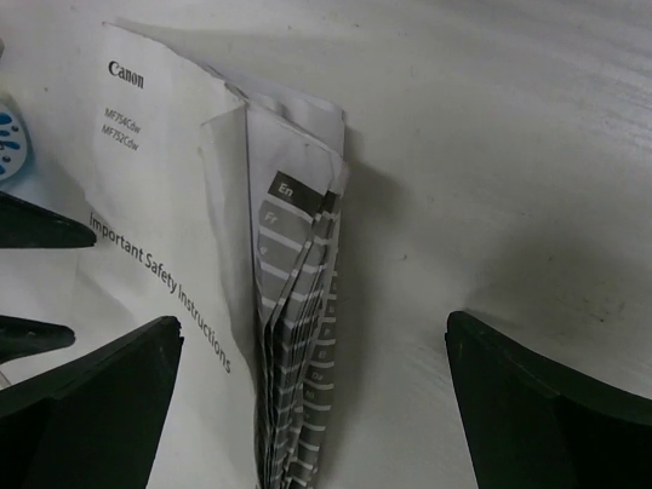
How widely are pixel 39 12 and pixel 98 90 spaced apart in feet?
0.217

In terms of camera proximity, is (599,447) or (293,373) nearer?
(599,447)

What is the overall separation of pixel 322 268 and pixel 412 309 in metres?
0.050

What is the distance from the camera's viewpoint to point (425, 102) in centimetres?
15.1

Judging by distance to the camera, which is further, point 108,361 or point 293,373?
point 293,373

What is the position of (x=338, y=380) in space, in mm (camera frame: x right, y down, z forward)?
(5, 52, 183)

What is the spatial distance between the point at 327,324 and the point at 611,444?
0.375ft

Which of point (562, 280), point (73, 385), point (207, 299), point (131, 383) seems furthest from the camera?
point (207, 299)

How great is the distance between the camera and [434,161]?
15.2 centimetres

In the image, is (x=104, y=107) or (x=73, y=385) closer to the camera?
(x=73, y=385)

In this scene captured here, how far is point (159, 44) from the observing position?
0.212 m

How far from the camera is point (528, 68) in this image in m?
0.134

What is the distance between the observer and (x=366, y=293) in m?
0.171

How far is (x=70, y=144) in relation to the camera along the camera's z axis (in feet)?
0.858

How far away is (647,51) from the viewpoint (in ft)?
0.390

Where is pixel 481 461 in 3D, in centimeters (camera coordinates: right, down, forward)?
(3.8, 5.3, 11.4)

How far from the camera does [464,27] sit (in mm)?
142

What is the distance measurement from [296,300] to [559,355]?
79 millimetres

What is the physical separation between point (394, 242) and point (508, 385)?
0.074 meters

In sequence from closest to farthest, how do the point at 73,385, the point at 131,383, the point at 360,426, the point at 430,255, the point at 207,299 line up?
the point at 73,385 → the point at 131,383 → the point at 430,255 → the point at 360,426 → the point at 207,299

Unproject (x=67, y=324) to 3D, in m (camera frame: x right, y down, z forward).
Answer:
(-0.157, 0.049, 0.288)

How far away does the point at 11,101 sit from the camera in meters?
0.290

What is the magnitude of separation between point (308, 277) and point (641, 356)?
0.303 feet
